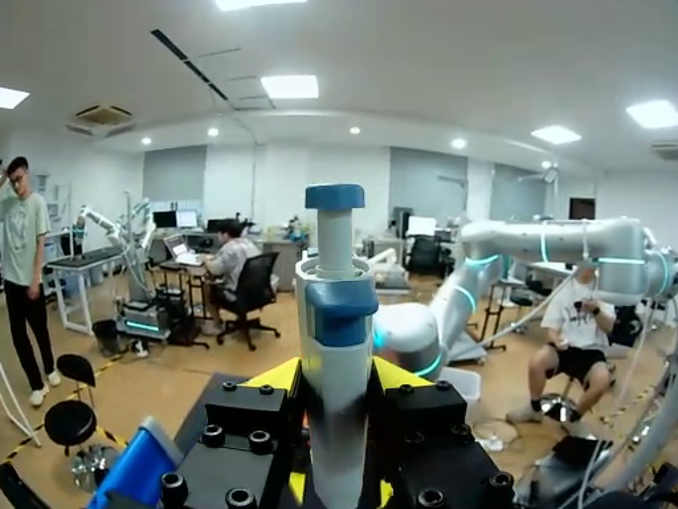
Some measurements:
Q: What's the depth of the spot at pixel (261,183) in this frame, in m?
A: 5.002 meters.
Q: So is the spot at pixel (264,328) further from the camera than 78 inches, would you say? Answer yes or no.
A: Yes.
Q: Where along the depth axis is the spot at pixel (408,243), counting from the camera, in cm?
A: 501.4 centimeters.
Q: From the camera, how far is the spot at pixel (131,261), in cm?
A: 222.1 centimeters.
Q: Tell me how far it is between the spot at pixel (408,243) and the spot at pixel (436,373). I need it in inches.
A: 185.0 inches.
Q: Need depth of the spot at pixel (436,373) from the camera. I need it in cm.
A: 46.1 centimeters.
